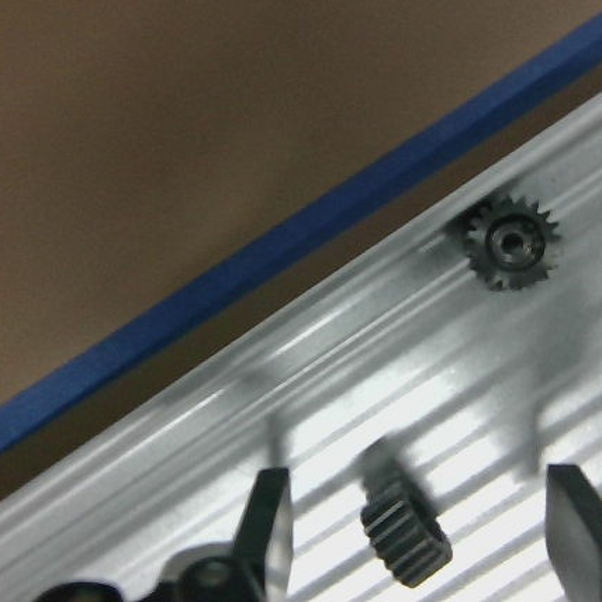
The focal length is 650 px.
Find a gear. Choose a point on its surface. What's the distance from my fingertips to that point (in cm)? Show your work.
Where the fingertips would meet: at (416, 500), depth ≈ 16.0 cm
Gear: at (511, 237), depth ≈ 14.7 cm
Forward = object depth - fingertip depth = 14.7 - 16.0 = -1.3 cm
Right of the fingertips ≈ 2.0 cm
Down from the fingertips ≈ -6.4 cm
Distance = sqrt(forward^2 + right^2 + down^2) = sqrt((-1.3)^2 + 2.0^2 + (-6.4)^2) = 6.8 cm
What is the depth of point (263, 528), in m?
0.126
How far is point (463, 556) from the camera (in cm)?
16.5
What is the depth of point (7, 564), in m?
0.161
